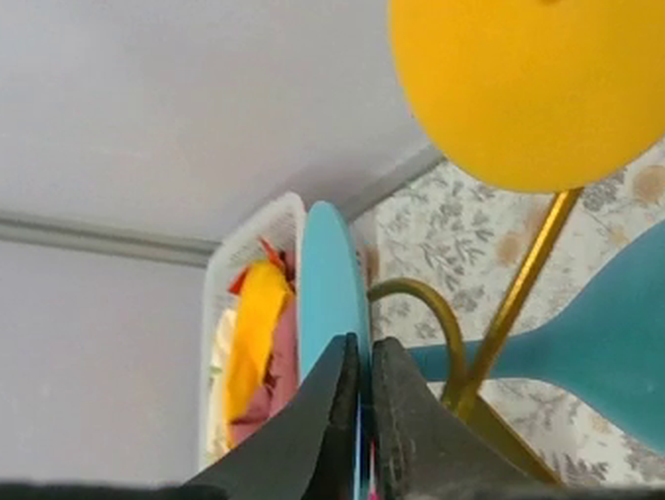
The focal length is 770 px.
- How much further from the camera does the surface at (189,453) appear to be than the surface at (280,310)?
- The depth gap between the surface at (280,310) and the farther surface at (189,453) is 7.5 inches.
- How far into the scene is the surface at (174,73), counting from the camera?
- The surface at (174,73) appears at a camera distance of 25.7 inches.
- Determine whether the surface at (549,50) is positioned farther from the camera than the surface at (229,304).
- no
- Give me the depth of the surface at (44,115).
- The z-distance from the camera to the surface at (44,115) is 28.0 inches.
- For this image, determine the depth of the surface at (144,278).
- The distance between the lens and the surface at (144,278) is 39.9 inches.
